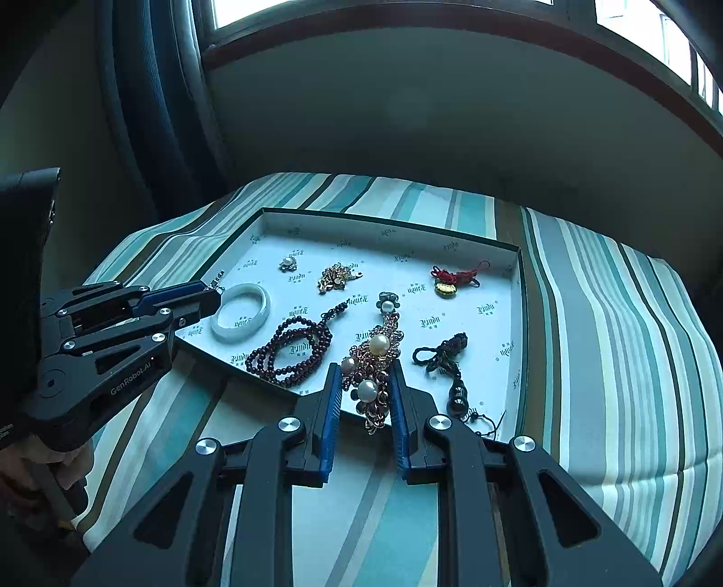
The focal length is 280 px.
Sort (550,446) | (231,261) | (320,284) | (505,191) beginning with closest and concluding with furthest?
(550,446) → (320,284) → (231,261) → (505,191)

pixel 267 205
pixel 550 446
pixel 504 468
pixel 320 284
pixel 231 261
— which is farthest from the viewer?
pixel 267 205

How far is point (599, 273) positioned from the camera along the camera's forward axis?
0.30 meters

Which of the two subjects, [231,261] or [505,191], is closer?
[231,261]

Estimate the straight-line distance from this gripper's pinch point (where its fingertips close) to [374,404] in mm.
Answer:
18

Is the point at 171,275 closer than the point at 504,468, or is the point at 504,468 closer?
the point at 504,468

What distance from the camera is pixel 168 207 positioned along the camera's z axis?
0.70 m

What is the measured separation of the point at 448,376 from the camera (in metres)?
0.21

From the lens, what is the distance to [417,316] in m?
0.25

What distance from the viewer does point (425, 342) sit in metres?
0.24

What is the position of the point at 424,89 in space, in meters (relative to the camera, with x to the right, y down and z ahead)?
(0.139, -0.491, 0.487)

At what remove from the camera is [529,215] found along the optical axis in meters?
0.39

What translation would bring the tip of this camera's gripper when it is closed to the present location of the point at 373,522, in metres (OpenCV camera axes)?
(0.005, 0.114, 0.015)

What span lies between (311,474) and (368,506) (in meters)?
0.13

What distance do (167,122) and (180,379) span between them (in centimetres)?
75.7

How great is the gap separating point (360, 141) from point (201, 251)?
515mm

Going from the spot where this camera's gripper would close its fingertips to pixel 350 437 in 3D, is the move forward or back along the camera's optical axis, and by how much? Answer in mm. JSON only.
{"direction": "forward", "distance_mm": 58}

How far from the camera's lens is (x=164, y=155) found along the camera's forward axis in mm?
572

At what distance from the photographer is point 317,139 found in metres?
0.68

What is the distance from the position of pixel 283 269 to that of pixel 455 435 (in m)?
0.28

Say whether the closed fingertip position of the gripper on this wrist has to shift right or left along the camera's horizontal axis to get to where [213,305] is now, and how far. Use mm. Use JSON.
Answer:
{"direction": "left", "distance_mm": 103}

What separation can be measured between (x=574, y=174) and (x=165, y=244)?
2.963ft

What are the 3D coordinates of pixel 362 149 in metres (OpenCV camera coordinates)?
(-0.007, -0.413, 0.666)

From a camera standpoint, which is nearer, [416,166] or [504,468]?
[504,468]

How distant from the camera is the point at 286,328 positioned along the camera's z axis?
10.02 inches

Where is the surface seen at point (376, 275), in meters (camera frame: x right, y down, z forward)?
(0.012, -0.028, 0.293)

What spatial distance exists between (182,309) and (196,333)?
0.14 m
